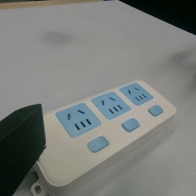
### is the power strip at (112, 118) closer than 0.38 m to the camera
yes

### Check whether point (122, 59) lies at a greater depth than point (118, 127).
yes

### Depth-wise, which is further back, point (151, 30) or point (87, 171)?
point (151, 30)

